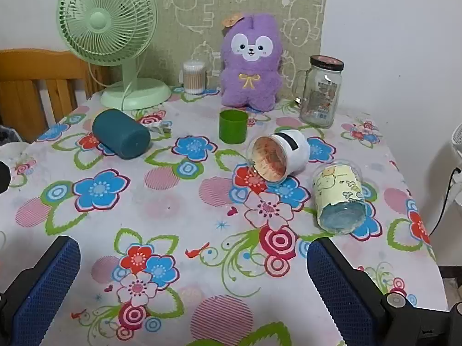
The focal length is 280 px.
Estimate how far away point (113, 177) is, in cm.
42.5
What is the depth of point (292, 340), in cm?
21.5
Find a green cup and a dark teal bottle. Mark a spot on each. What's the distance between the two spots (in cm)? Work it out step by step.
Green cup: at (233, 127), depth ≈ 48.2 cm
Dark teal bottle: at (122, 133), depth ≈ 44.4 cm
Offset in the image plane ≈ 18.4 cm
Depth offset = 48.2 − 44.4 = 3.8 cm
Straight-line distance = √(offset in the image plane² + depth offset²) = √(18.4² + 3.8²) = 18.8 cm
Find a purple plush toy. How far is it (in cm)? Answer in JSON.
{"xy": [253, 65], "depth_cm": 57.1}
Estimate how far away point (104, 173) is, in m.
0.433
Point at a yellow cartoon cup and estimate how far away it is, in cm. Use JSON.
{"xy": [340, 198], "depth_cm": 29.2}
